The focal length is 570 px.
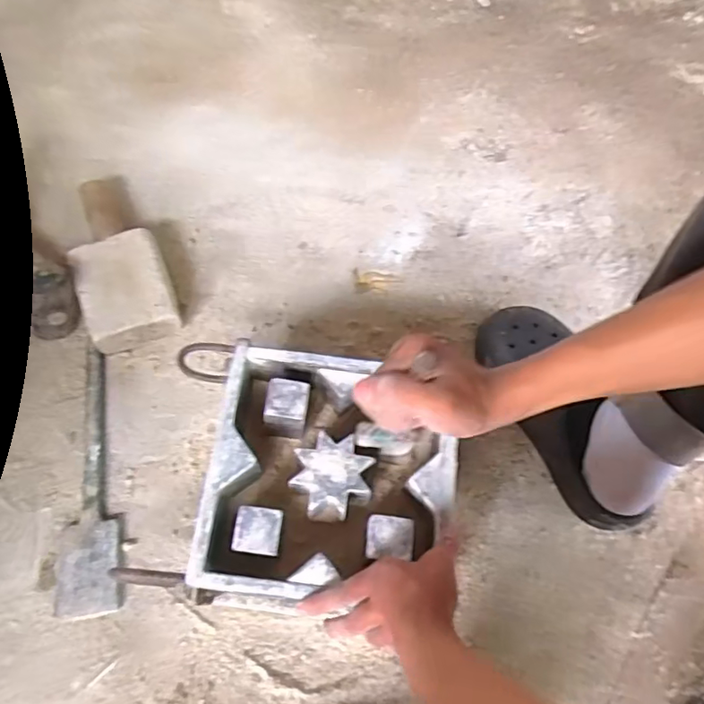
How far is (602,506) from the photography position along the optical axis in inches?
23.23

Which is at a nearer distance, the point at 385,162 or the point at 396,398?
the point at 396,398

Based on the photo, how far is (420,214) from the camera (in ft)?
2.58

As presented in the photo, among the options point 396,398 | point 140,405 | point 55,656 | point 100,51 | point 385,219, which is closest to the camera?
point 396,398

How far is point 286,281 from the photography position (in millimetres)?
738

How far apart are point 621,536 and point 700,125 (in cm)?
64.6

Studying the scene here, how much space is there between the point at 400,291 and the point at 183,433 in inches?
12.73

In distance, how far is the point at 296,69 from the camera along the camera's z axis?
881mm

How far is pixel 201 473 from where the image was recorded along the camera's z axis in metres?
0.65

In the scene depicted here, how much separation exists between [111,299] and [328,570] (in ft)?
1.39

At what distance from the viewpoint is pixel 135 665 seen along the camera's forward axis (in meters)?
0.57

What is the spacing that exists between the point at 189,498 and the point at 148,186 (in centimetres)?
44.4

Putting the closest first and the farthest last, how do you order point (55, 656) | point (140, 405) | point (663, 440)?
point (663, 440) → point (55, 656) → point (140, 405)

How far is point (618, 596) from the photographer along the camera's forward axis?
597mm

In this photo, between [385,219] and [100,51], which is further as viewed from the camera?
[100,51]

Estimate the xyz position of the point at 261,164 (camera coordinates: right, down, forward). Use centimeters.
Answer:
(-12.9, -26.8, 80.9)

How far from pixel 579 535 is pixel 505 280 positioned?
325 millimetres

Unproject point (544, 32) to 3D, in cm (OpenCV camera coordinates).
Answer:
(32.6, -54.2, 96.0)

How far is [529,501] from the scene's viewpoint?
0.65 metres

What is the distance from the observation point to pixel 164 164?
2.670 feet

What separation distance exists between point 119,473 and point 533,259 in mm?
590

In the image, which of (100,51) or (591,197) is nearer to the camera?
(591,197)

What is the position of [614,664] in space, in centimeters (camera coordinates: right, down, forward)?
(26.4, 31.3, 56.8)
